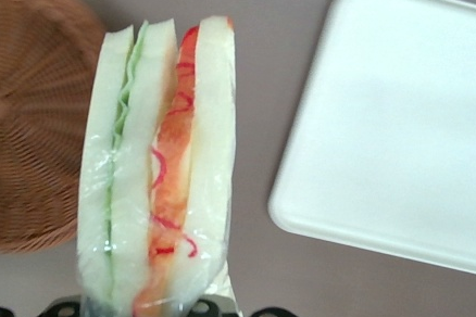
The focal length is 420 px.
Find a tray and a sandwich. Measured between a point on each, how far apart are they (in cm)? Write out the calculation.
Tray: pixel (433, 132), depth ≈ 42.6 cm
Sandwich: pixel (155, 197), depth ≈ 13.0 cm
Gap in the image plane ≈ 24.6 cm
Depth gap = 42.6 − 13.0 = 29.6 cm
Distance = √(gap in the image plane² + depth gap²) = √(24.6² + 29.6²) = 38.5 cm
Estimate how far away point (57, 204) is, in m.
0.448
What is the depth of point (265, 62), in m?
0.413
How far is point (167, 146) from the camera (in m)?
0.138
